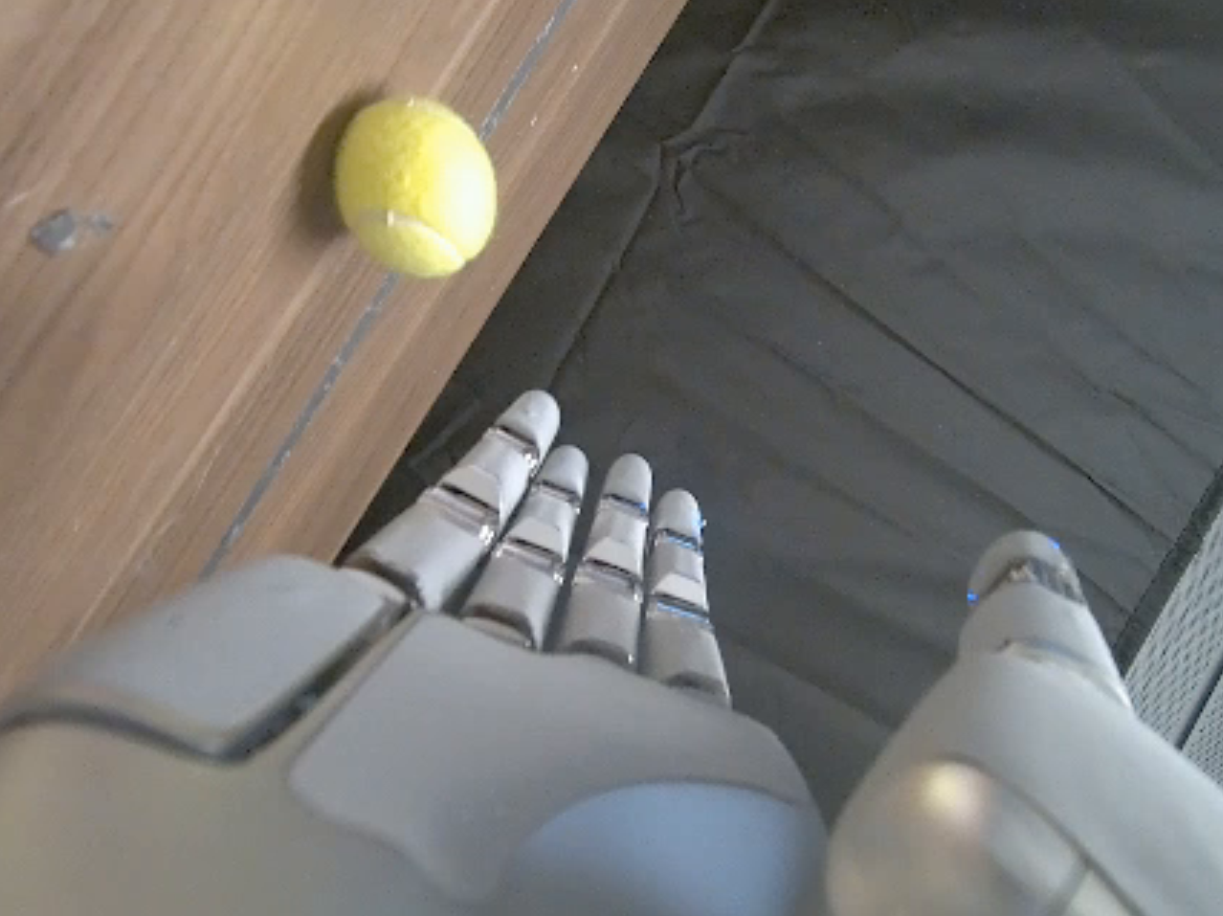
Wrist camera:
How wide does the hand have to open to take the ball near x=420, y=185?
2.4 inches

